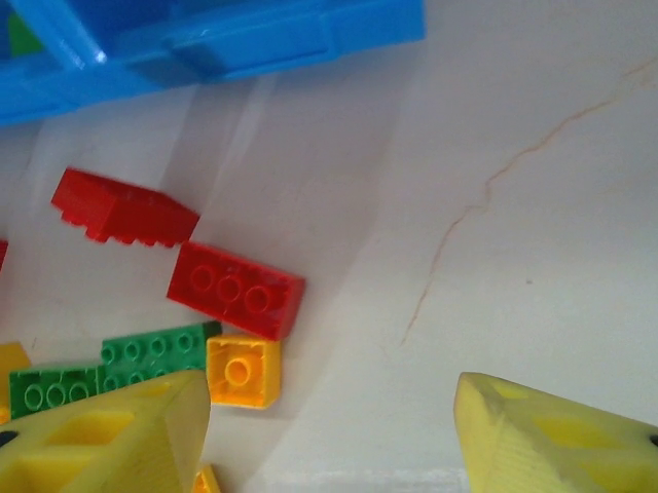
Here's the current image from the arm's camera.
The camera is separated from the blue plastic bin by 7 in.
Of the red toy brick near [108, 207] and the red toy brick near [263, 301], the red toy brick near [108, 207] is taller.
